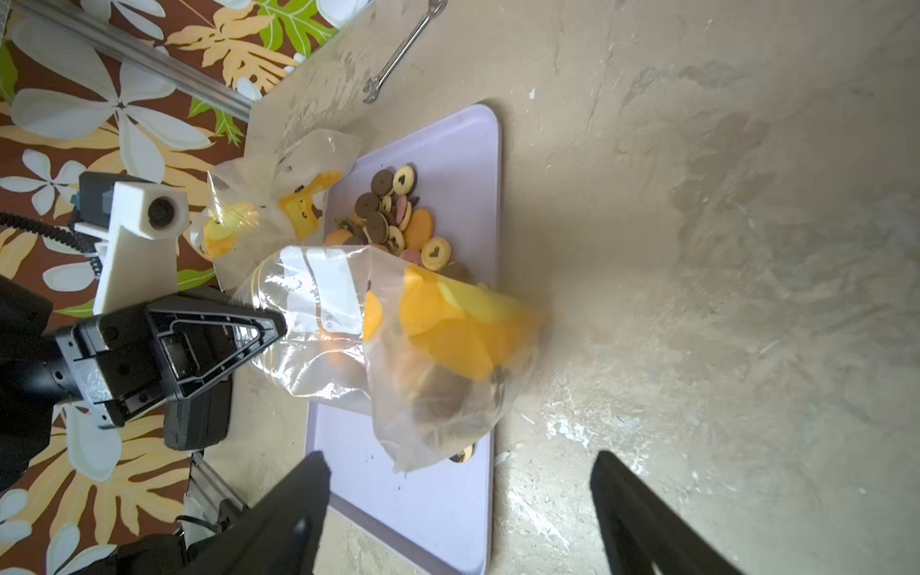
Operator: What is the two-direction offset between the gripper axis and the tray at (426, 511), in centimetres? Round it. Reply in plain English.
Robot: The alignment correction needed for the tray at (426, 511) in the end effector's frame is 3 cm left and 21 cm down.
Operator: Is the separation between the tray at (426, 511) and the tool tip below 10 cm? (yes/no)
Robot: No
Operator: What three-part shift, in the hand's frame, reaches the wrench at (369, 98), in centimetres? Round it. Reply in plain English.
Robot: Approximately 12 cm left, 10 cm up and 41 cm forward.
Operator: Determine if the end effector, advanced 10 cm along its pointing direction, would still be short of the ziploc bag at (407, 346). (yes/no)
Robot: No
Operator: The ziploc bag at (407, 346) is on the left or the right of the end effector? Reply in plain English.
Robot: The ziploc bag at (407, 346)? left.
